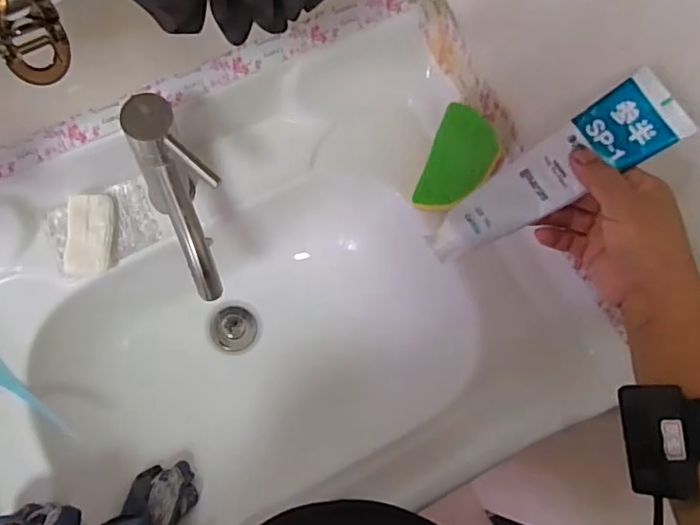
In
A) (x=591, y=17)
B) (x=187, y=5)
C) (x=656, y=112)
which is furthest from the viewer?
(x=591, y=17)

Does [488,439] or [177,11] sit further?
[488,439]

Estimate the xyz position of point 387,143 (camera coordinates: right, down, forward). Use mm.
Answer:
(39, -138, 689)

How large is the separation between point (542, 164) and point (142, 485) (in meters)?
0.49

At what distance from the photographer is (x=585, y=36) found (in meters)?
0.52

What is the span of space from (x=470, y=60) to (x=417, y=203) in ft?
0.55

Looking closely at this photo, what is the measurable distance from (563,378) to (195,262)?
400mm

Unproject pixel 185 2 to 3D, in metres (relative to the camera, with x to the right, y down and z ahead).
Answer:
(-0.089, -0.139, 0.300)

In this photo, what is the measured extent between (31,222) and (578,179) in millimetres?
519

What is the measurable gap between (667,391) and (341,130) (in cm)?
42.4

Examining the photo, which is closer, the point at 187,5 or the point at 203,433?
the point at 187,5

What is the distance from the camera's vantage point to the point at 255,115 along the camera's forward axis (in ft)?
2.01

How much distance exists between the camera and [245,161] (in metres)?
0.63

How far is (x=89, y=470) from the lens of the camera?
0.56m

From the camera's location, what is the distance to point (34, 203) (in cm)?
55.8

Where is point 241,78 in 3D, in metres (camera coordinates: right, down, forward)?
(-0.116, -0.191, 0.588)

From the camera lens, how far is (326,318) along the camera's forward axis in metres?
0.72

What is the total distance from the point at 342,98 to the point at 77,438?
485mm

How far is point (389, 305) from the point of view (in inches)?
27.24

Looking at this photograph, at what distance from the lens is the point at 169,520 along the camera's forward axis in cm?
53.0

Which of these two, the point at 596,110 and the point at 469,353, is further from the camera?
the point at 469,353

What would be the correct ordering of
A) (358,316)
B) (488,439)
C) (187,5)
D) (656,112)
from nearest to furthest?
(187,5), (656,112), (488,439), (358,316)

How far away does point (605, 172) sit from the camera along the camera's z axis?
452mm
